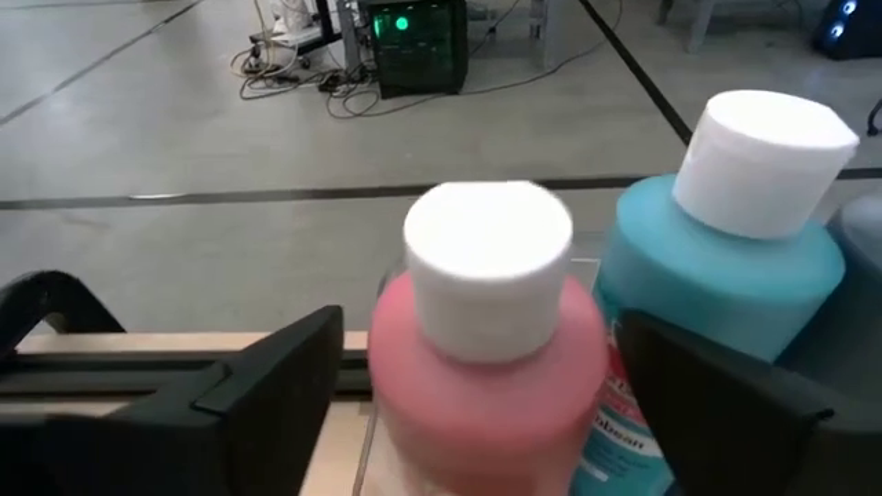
Question: Moving the pink bottle @ x=485, y=361 toward the blue bottle @ x=717, y=262: is that a move to the left or to the right in this view?
Answer: right

Question: In this image, which way should the gripper move vertically to get closer to the blue bottle @ x=717, y=262? Answer up or down.
Answer: up

Question: In this photo, which way must the blue bottle @ x=717, y=262 travel vertically to reach the pink bottle @ x=485, y=361: up or down?
Answer: down

